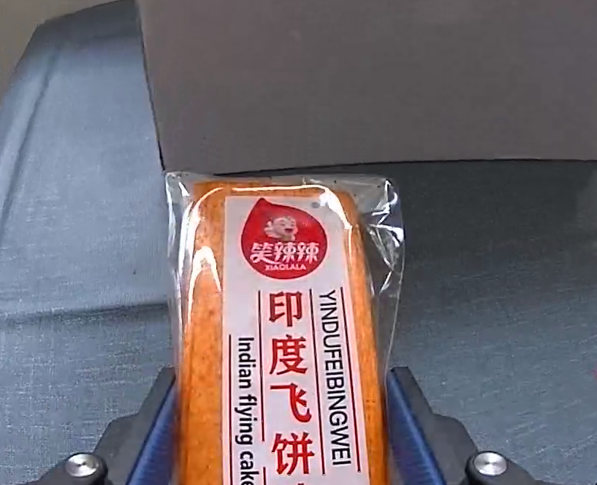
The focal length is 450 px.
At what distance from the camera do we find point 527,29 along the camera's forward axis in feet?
0.559

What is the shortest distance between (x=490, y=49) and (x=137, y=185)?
0.180 metres

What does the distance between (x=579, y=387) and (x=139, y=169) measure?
0.770 ft

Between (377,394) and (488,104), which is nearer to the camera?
(377,394)

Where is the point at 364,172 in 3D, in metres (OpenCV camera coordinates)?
(0.033, -0.036, 0.226)

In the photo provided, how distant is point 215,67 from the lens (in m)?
0.168

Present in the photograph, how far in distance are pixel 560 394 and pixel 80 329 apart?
20.3 cm

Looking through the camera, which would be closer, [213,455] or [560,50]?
[213,455]

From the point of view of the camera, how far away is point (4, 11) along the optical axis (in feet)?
0.999

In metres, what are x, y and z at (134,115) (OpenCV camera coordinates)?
(-0.094, -0.074, 0.241)

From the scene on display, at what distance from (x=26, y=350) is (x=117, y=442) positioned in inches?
3.96

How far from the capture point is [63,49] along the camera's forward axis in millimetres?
291

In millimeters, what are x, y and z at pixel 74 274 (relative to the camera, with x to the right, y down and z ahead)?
(-97, 13, 177)

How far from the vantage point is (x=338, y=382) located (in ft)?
0.370

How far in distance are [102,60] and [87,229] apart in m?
0.157

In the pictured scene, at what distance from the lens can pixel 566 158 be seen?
0.254 meters

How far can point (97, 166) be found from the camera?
0.706 ft

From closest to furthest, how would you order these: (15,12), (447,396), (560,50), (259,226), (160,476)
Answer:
(160,476) → (259,226) → (447,396) → (560,50) → (15,12)

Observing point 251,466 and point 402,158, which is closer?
point 251,466

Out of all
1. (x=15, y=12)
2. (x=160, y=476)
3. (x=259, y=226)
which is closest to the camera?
(x=160, y=476)

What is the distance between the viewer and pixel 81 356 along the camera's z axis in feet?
0.512

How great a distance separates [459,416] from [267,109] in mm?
150

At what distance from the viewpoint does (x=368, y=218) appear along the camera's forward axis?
0.152 meters
